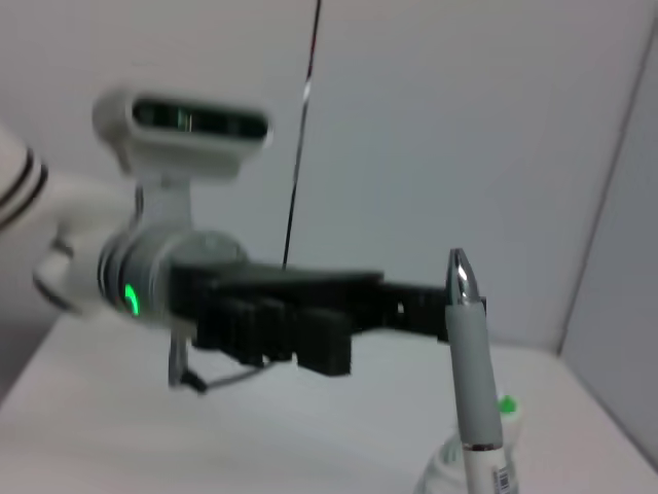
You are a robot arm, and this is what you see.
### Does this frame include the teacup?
Nope

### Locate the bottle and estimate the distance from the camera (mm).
column 446, row 472, 327 millimeters

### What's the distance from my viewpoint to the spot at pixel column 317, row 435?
560 millimeters

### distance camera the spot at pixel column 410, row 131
698 millimeters

